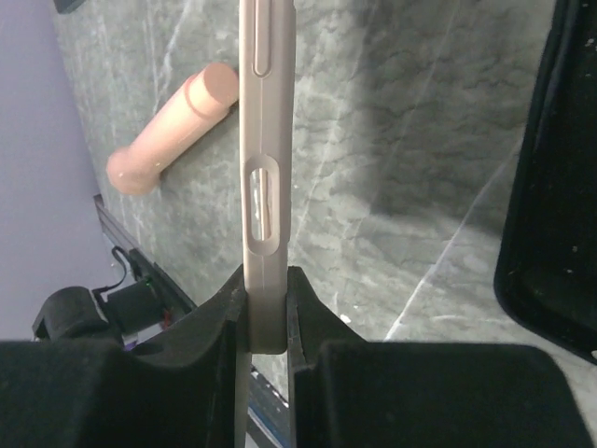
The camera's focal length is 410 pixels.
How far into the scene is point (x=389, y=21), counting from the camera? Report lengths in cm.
15.2
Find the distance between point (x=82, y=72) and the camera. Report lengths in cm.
52.8
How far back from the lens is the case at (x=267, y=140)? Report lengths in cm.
9.5
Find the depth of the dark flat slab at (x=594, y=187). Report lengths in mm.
114
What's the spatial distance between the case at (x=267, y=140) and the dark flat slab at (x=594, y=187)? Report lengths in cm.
9.2
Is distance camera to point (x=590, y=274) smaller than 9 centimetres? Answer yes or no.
No
